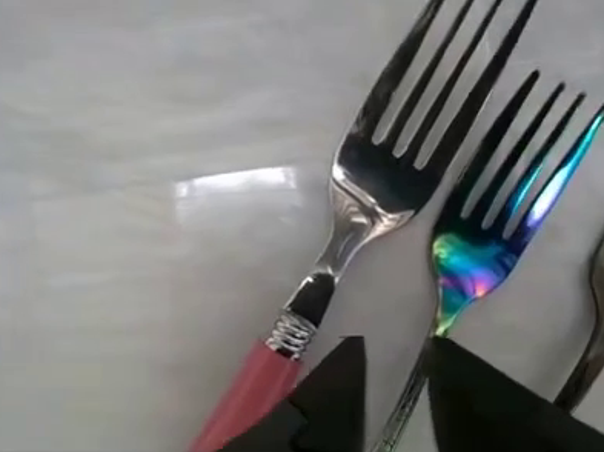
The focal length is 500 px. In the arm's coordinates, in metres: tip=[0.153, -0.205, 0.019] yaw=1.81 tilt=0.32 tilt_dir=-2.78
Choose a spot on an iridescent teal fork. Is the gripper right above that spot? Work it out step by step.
Iridescent teal fork: at (500, 194)
Spot straight below the gripper: (394, 339)
Offset right in the image ≈ 0.027 m
Offset up in the image ≈ 0.039 m
Image right, in the arm's axes = (cos(yaw), sin(yaw)) = (cos(1.81), sin(1.81)) = (-0.237, 0.972)
Image up, in the arm's axes = (-sin(yaw), cos(yaw)) = (-0.972, -0.237)
Move = offset right * image right + offset up * image up = 0.027 * (-0.237, 0.972) + 0.039 * (-0.972, -0.237) = (-0.044, 0.017) m
New position = tip + move = (0.153, -0.205) + (-0.044, 0.017) = (0.109, -0.188) m
Distance to move = sqrt((-0.044)^2 + 0.017^2) = 0.047 m
Lined up (within 0.02 m)? 0.047 >= 0.02, so no
